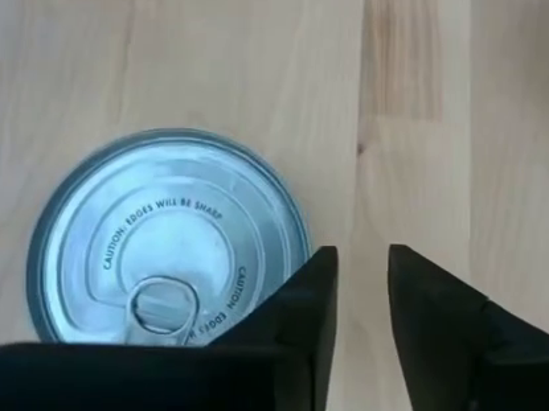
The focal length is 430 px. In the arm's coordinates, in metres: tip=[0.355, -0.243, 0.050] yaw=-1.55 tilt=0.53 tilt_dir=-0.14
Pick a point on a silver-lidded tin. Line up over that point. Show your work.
Silver-lidded tin: pixel (169, 243)
Where the gripper would land: (329, 271)
Error right in the picture ≈ -0.052 m
Error up in the picture ≈ 0.008 m
Picture right, in the arm's axes = (cos(yaw), sin(yaw)) = (cos(-1.55), sin(-1.55)) = (0.021, -1.000)
Picture up, in the arm's axes = (-sin(yaw), cos(yaw)) = (1.000, 0.021)
Move = error right × picture right + error up × picture up = -0.052 × (0.021, -1.000) + 0.008 × (1.000, 0.021) = (0.007, 0.052) m
Goal = tip + move = (0.355, -0.243) + (0.007, 0.052) = (0.362, -0.191) m
Distance to move = √(0.007² + 0.052²) = 0.052 m
Already lined up (within 0.02 m)? 0.052 ≥ 0.02, so no
